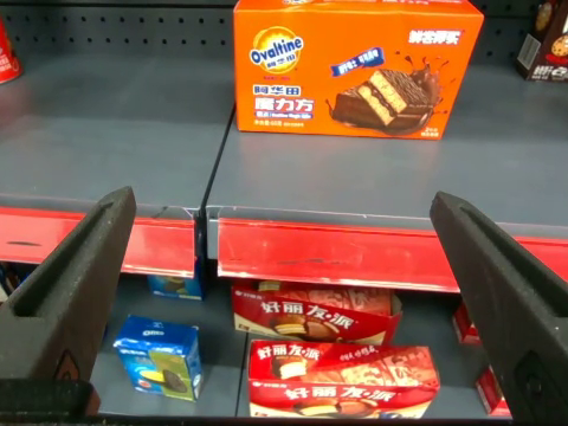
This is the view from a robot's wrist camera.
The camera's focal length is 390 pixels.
Find the depth of the surface at [537, 357]. Use centimetres. Leave out the unit.
7.9
Could you check which is nearer to the camera, the orange box at [356, 65] or the surface at [485, 70]?
orange box at [356, 65]
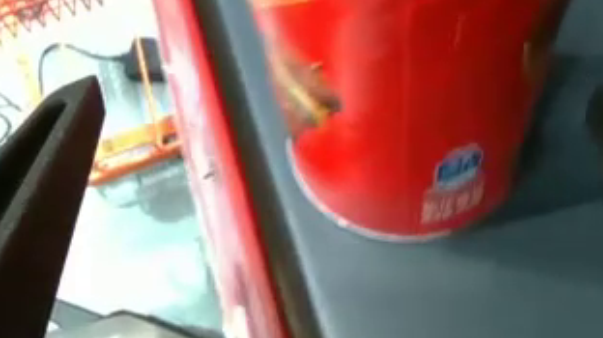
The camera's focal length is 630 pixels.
Find the depth of the surface at [580, 234]. Use centimetres. Leave out the unit.
17.5
Could you check which is nearer to the camera, the surface at [478, 99] or the surface at [449, 6]?
surface at [449, 6]
